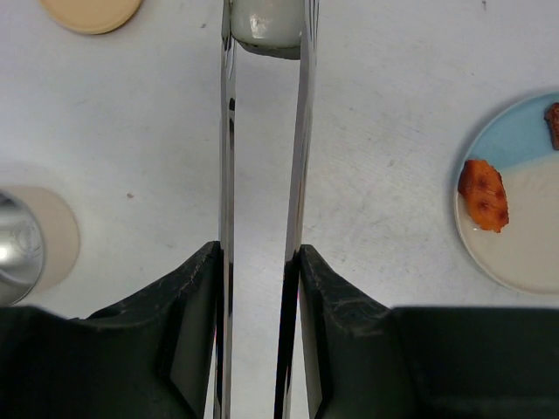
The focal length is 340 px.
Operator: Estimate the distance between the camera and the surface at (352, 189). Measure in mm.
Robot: By my estimate, the surface at (352, 189) is 359 mm from the camera.
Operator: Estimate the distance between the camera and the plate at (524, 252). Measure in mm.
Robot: By my estimate, the plate at (524, 252) is 354 mm from the camera.
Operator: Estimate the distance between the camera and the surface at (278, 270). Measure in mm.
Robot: By my estimate, the surface at (278, 270) is 370 mm from the camera.
